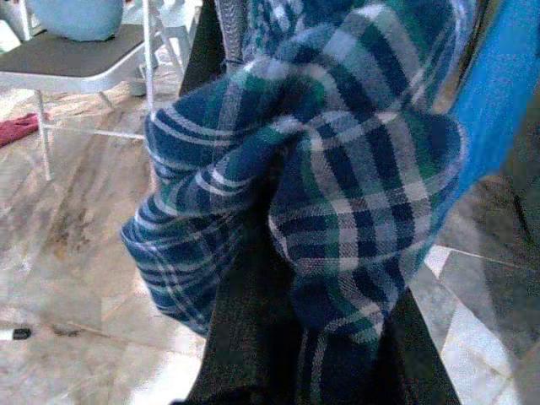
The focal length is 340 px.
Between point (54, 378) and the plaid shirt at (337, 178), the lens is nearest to the plaid shirt at (337, 178).
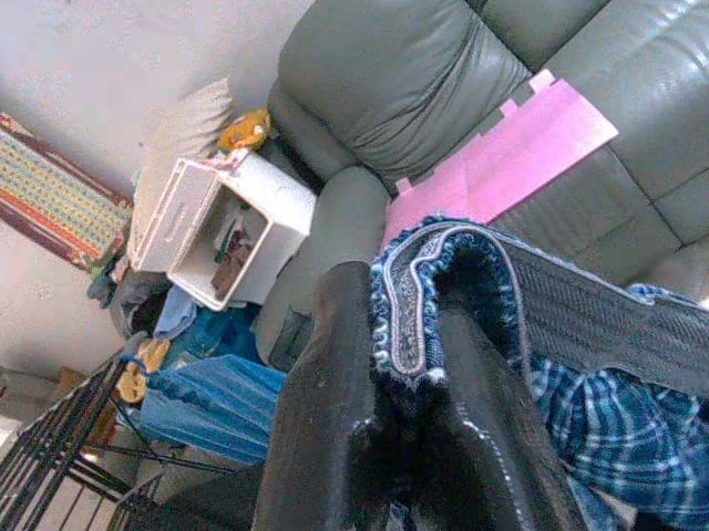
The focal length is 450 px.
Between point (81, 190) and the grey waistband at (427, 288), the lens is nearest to the grey waistband at (427, 288).
